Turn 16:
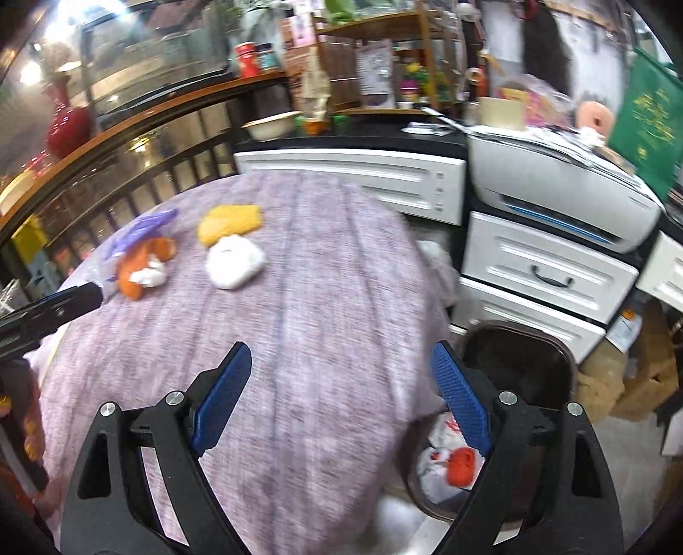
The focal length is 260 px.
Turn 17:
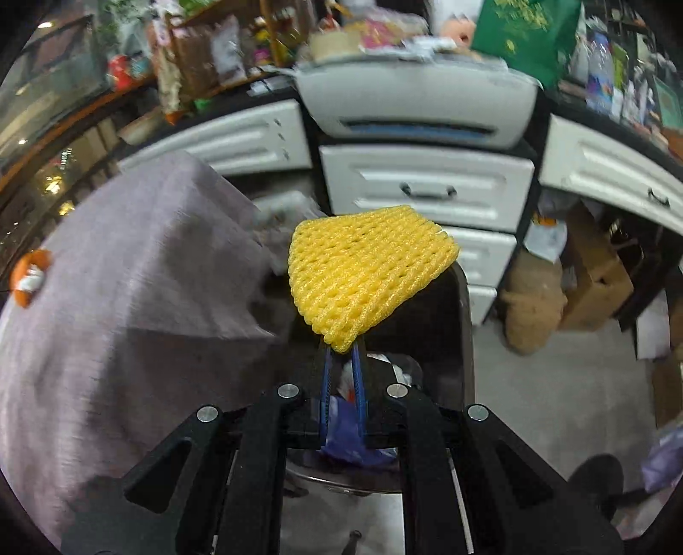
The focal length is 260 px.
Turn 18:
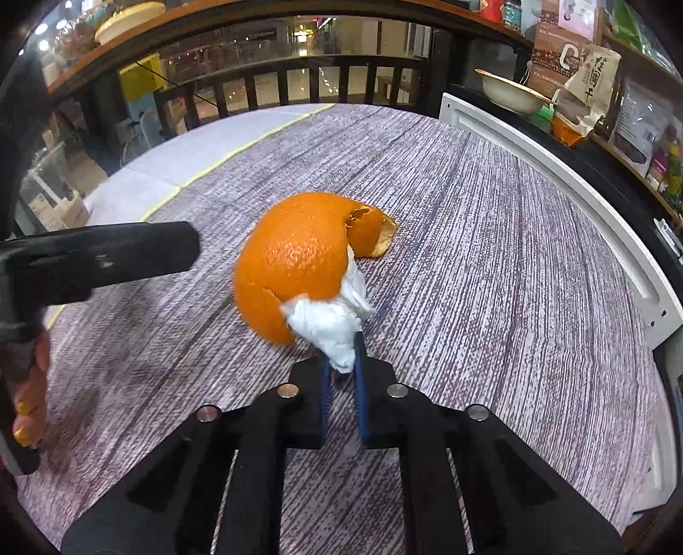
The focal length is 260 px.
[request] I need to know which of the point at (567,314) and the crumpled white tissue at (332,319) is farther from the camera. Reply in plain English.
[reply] The point at (567,314) sits farther back.
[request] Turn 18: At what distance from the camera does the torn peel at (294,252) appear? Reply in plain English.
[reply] That's 4.4 in.
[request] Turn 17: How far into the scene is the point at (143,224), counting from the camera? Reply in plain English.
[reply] The point at (143,224) sits about 7.3 in away.
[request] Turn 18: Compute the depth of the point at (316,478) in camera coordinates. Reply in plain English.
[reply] 3.7 in.
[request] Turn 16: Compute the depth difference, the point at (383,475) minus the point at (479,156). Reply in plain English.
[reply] Depth difference is -10.8 in.
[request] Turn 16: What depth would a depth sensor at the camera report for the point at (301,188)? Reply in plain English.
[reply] Somewhere near 16.7 in.
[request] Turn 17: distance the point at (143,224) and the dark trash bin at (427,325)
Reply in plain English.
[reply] Best guess: 16.5 in.
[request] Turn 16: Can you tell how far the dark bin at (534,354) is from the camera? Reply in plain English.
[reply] Roughly 13.2 in.
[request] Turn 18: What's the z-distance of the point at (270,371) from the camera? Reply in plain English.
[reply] Roughly 5.1 in.
